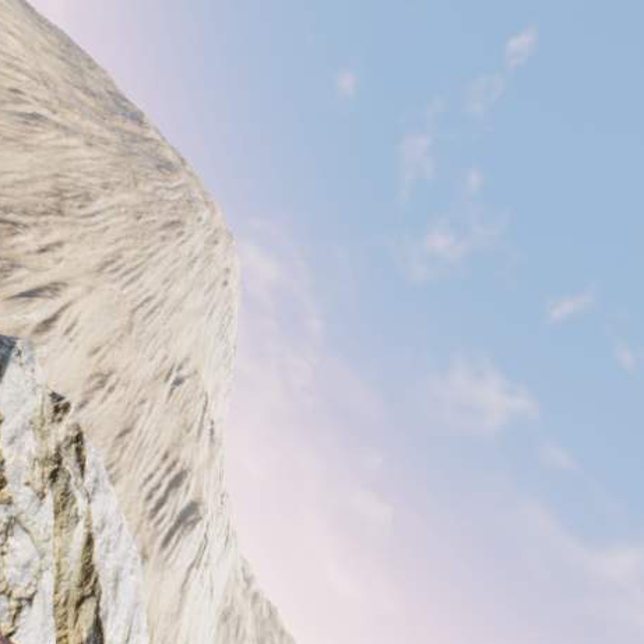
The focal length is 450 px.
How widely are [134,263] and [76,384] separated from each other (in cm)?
1769

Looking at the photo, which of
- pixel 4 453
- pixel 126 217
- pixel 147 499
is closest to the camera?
pixel 4 453

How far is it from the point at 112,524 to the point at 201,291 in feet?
171

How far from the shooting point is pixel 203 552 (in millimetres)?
44991

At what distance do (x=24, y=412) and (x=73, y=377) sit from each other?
23.4 m

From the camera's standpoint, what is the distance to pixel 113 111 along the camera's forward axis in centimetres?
6545

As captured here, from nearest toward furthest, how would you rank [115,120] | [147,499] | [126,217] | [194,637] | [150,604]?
[150,604], [147,499], [194,637], [126,217], [115,120]

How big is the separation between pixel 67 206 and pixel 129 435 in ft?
71.6

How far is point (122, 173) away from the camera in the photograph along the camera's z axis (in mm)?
53999

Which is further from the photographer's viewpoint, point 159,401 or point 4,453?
point 159,401

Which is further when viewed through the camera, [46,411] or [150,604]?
[150,604]

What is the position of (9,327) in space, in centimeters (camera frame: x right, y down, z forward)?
(-2098, 21, 3043)

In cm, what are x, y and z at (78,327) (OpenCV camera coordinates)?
(-2056, 27, 3812)

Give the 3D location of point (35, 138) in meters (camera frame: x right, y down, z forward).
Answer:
(-26.59, -16.98, 40.70)

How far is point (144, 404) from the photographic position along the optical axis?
44544mm

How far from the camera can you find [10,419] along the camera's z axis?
14.3 m

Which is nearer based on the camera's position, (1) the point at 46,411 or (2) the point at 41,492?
(2) the point at 41,492

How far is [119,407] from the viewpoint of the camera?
40803 mm

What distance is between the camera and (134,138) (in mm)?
66222

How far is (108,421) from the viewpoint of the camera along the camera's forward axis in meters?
38.7

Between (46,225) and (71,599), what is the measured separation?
3223 cm

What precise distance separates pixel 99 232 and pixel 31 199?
25.0 ft

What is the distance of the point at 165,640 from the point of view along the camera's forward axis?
36.3 m
